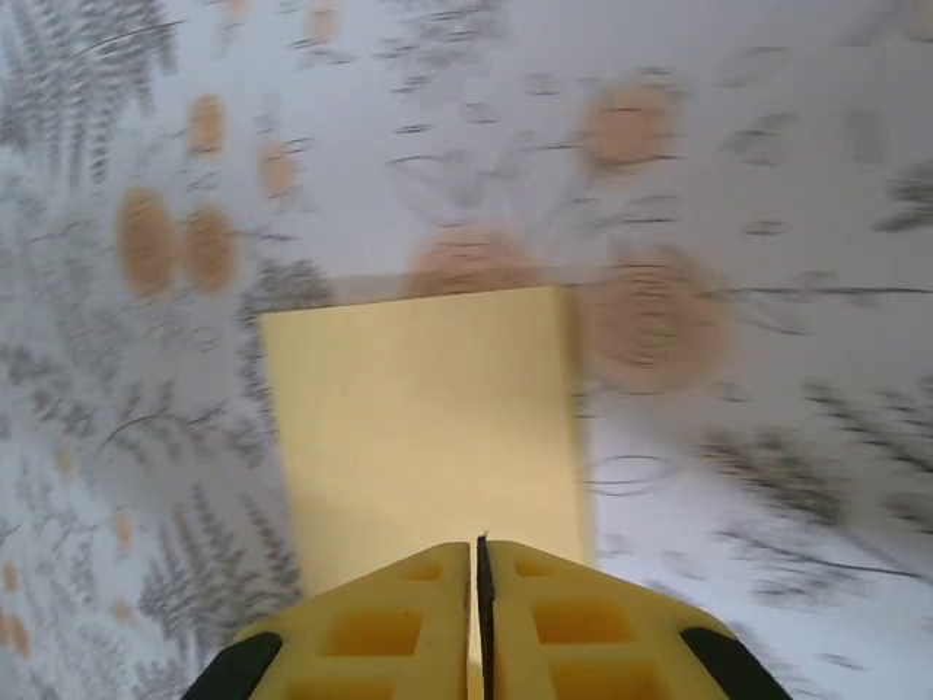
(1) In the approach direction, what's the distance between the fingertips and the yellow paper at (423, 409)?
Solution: 56 millimeters
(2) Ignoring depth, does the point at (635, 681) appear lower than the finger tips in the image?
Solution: yes
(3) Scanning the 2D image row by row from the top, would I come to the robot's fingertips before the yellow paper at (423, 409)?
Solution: no
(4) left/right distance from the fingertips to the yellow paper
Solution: left 13 millimeters
